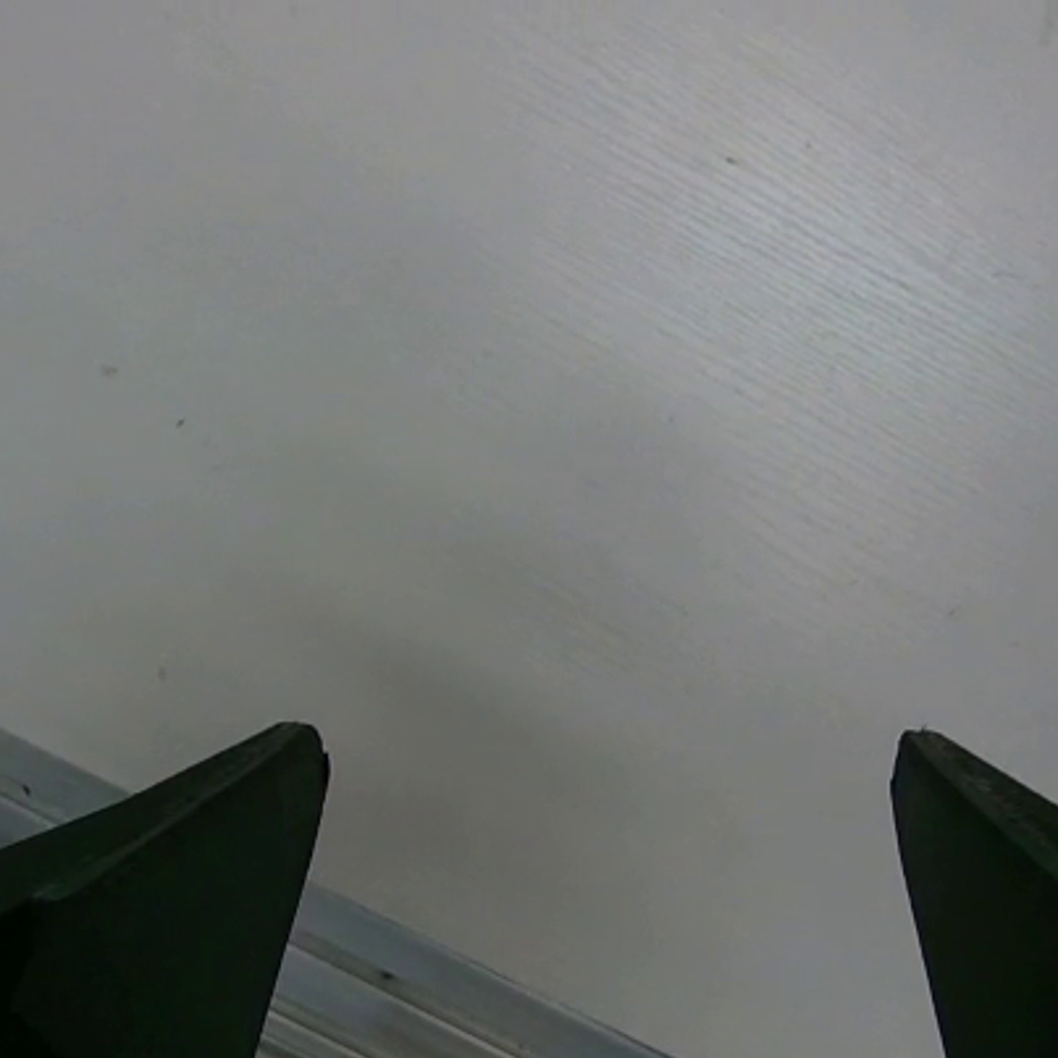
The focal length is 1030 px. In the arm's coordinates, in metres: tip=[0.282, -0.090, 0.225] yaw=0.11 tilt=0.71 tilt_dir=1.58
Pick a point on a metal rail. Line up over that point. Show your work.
Metal rail: at (476, 1006)
Where the gripper would land: (575, 575)
Offset right in the picture ≈ -0.038 m
Offset up in the picture ≈ -0.166 m
Picture right, in the arm's axes = (cos(yaw), sin(yaw)) = (cos(0.11), sin(0.11)) = (0.994, 0.110)
Picture up, in the arm's axes = (-sin(yaw), cos(yaw)) = (-0.110, 0.994)
Move = offset right × picture right + offset up × picture up = -0.038 × (0.994, 0.110) + (-0.166) × (-0.110, 0.994) = (-0.020, -0.169) m
New position = tip + move = (0.282, -0.090) + (-0.020, -0.169) = (0.262, -0.259) m
Distance to move = √((-0.020)² + (-0.169)²) = 0.170 m
Lined up before moving (within 0.02 m)? 0.170 ≥ 0.02, so no
